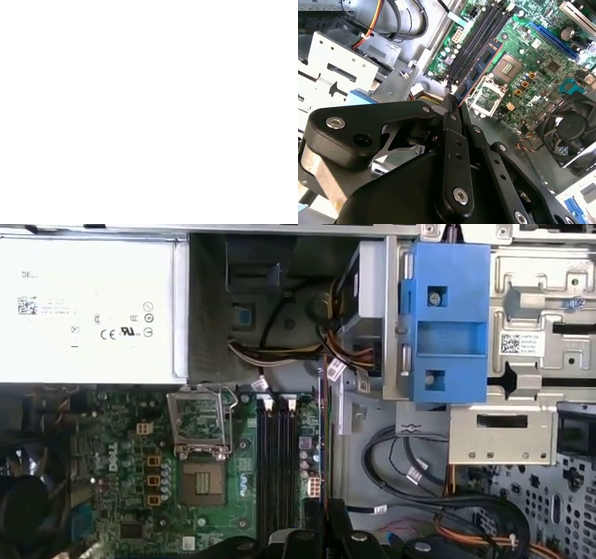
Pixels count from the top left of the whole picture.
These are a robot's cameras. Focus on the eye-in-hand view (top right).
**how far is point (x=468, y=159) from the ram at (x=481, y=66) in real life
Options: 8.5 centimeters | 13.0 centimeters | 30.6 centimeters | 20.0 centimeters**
8.5 centimeters

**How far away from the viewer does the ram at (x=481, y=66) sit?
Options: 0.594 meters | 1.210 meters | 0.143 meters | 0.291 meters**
0.143 meters

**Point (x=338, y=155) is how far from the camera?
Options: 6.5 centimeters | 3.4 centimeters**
6.5 centimeters

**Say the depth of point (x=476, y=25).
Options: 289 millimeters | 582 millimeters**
289 millimeters

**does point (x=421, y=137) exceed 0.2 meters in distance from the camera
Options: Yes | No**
No

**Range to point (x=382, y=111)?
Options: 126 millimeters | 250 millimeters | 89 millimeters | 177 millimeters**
89 millimeters

